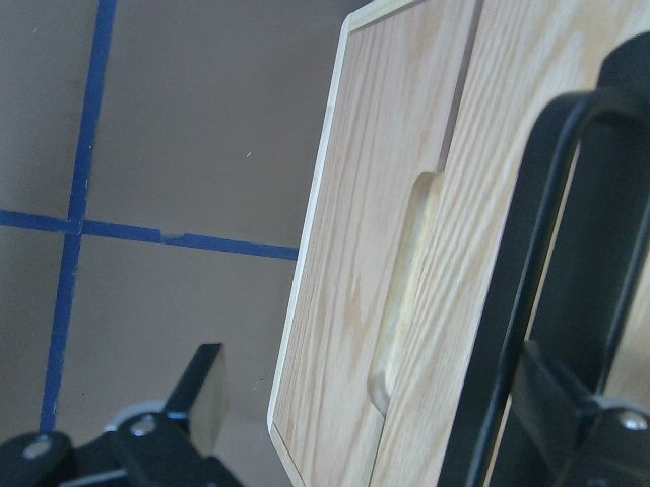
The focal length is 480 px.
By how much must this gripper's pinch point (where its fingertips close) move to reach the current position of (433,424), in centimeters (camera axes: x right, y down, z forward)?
(3.2, 4.1, 4.7)

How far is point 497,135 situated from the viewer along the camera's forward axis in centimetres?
19.2

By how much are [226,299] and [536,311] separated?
0.268 metres

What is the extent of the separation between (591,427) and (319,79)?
1.012 ft

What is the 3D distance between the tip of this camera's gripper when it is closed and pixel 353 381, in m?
0.121

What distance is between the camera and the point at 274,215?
0.366 metres

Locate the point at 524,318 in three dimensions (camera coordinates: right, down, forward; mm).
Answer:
(52, 21, 129)

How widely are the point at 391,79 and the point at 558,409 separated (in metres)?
0.213

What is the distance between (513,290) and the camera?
0.130 m

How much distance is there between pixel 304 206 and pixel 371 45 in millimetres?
129

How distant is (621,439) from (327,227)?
0.252 metres

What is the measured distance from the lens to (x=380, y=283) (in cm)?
26.0

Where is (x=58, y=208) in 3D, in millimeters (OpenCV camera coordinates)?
(-180, -22, 310)

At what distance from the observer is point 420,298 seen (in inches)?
8.84

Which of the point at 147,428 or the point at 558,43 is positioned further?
the point at 558,43

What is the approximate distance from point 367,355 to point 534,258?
0.153 meters

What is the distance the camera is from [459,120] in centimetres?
21.4

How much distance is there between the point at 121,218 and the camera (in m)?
0.325

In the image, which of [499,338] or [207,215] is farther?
[207,215]

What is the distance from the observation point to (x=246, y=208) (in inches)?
14.04

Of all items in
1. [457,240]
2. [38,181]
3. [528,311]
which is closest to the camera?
[528,311]

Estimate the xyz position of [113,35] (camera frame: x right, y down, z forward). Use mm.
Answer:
(-140, -131, 301)

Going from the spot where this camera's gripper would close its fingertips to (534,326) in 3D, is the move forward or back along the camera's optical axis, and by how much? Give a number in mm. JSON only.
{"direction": "back", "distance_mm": 20}

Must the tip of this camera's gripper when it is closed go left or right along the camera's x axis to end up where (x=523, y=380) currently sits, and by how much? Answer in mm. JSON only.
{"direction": "right", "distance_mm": 42}

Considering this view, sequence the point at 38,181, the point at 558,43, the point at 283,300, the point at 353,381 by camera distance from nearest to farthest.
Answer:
the point at 558,43 < the point at 353,381 < the point at 38,181 < the point at 283,300

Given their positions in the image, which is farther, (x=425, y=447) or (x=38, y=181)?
(x=38, y=181)

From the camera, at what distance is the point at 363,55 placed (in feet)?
1.042
